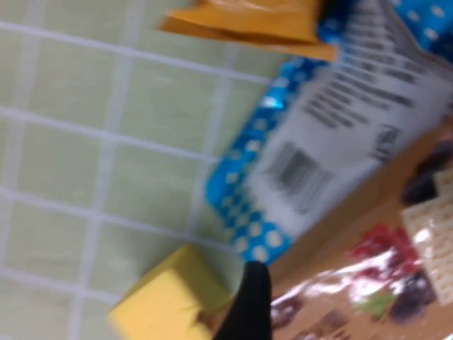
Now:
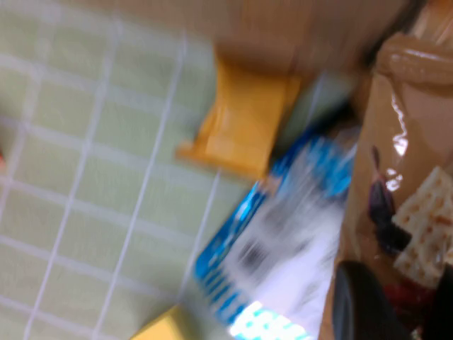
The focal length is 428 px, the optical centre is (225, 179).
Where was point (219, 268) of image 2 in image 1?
[243, 189]
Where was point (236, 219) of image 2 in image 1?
[261, 115]
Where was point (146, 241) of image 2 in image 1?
[134, 159]
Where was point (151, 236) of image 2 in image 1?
[140, 152]
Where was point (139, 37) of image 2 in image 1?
out of view
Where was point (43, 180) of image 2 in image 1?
out of view
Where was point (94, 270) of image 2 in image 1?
[69, 204]
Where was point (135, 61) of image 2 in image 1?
out of view
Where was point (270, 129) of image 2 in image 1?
out of view
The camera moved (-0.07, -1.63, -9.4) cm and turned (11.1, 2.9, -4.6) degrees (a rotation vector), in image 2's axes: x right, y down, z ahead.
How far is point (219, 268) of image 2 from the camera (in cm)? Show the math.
Same point in image 1: (243, 189)
Lens distortion: small
With the camera's turn undone = (243, 189) rotated by (-11.1, -2.9, 4.6) degrees = (217, 274)
Disparity in y = 274 − 268 = 6 px, too small to triangulate
Estimated depth ≈ 27.5 cm
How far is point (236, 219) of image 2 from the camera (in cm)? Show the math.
Same point in image 1: (261, 115)
Lens distortion: small
With the camera's turn undone = (261, 115) rotated by (-11.1, -2.9, 4.6) degrees = (241, 201)
Disparity in y = 201 − 219 = -18 px
Pixels from centre = 201 − 179 = 22 px
Depth = (focal length × move down − pixels from centre × move ahead) ÷ disparity = (428 × (-1.63) − 22 × (-9.4)) ÷ (-18) = (-697.64 − (-206.8)) ÷ (-18) = -490.84 ÷ (-18) = 27.3 cm
